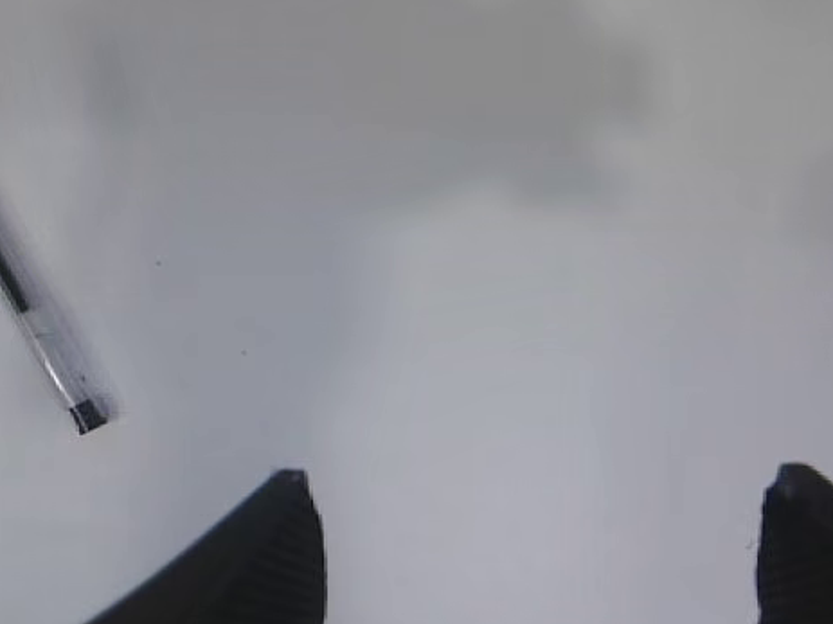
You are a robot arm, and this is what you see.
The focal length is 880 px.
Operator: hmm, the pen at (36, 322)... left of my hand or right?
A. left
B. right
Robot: A. left
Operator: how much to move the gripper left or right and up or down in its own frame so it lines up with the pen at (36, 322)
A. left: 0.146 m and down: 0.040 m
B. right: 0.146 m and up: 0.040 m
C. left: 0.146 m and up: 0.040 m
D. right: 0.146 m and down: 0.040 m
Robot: A. left: 0.146 m and down: 0.040 m
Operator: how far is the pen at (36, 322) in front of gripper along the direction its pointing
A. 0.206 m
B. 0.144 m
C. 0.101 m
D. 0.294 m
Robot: B. 0.144 m
